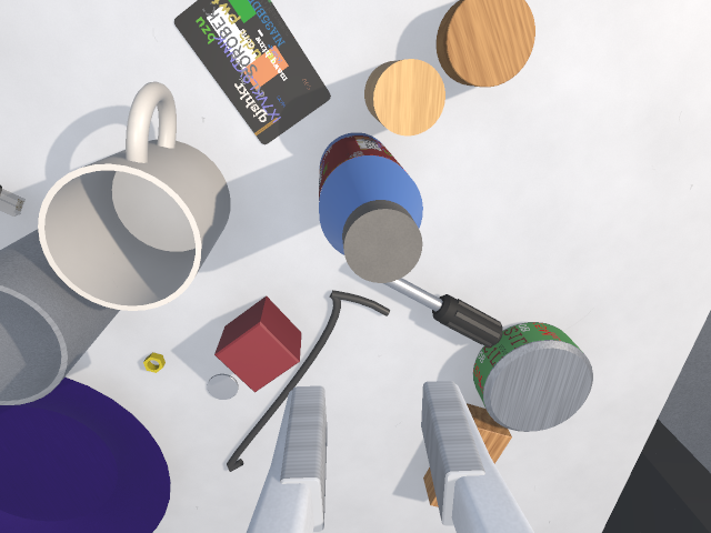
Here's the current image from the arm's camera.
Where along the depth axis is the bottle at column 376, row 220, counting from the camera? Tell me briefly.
Estimated at 171 mm.

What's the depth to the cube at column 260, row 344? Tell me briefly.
Maybe 311 mm.

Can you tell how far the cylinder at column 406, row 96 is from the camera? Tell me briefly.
Roughly 242 mm from the viewpoint.

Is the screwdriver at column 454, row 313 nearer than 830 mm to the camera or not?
Yes

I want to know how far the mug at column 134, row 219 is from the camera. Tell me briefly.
Roughly 309 mm from the viewpoint.

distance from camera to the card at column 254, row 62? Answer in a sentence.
That's 280 mm.

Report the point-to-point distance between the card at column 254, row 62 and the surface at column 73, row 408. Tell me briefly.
Around 290 mm, point to point.

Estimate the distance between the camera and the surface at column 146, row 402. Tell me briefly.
Somewhere near 371 mm.

